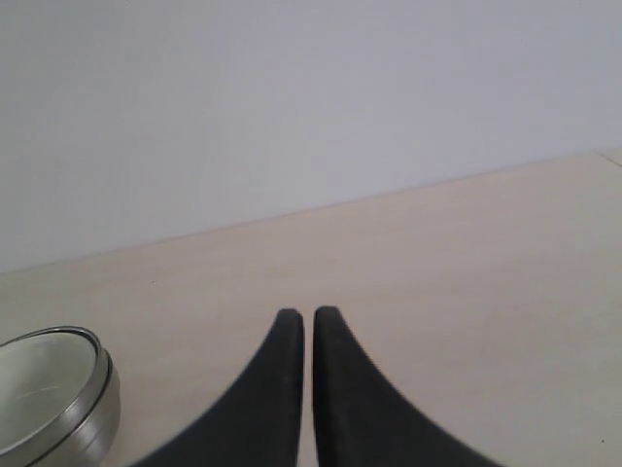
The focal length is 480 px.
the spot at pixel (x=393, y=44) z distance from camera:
60.4 cm
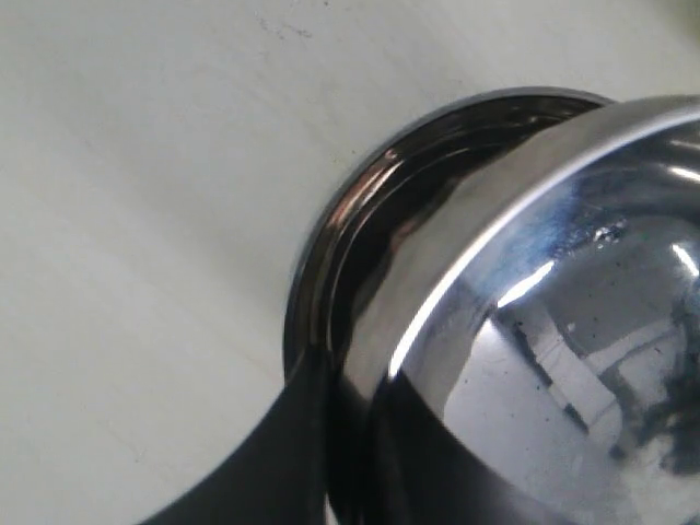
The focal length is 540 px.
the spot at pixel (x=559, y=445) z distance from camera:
14.0 cm
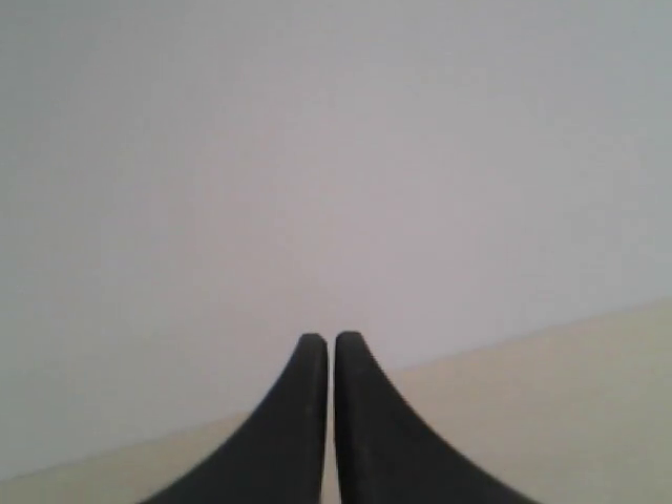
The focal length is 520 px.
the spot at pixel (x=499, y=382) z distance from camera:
62.0 cm
